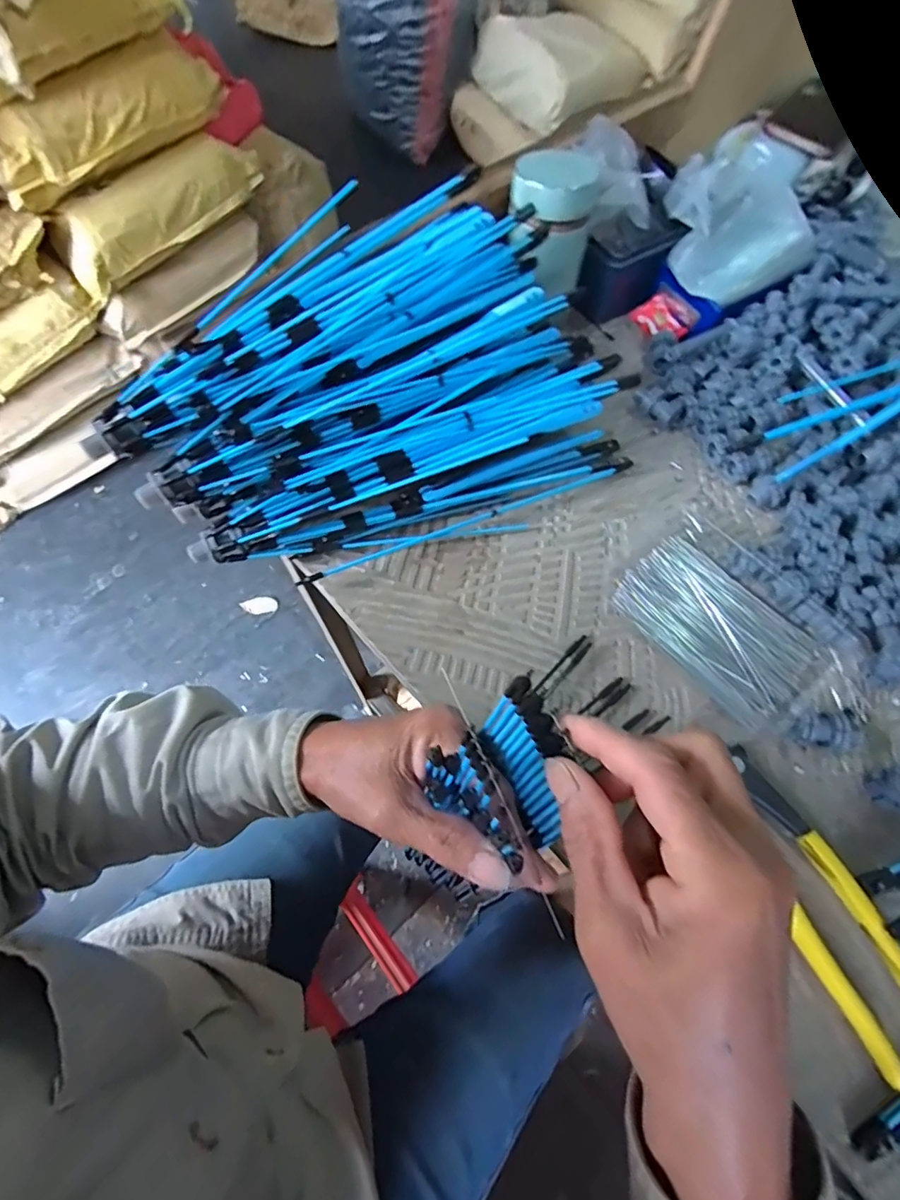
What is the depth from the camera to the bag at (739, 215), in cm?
44.1
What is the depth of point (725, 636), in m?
0.351
